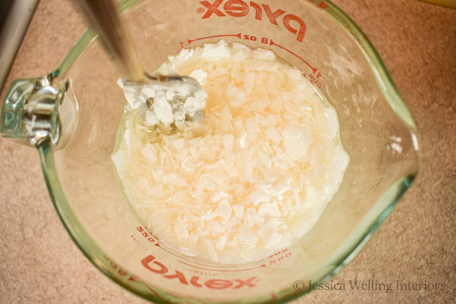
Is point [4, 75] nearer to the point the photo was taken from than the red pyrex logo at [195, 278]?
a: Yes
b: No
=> b: No
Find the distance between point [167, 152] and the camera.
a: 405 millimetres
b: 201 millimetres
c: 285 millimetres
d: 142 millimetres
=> b: 201 millimetres
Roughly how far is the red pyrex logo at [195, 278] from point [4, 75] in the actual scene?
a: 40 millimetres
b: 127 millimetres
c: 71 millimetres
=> b: 127 millimetres
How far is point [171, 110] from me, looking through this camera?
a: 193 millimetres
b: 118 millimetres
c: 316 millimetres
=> a: 193 millimetres
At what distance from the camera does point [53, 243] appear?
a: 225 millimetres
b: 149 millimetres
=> a: 225 millimetres
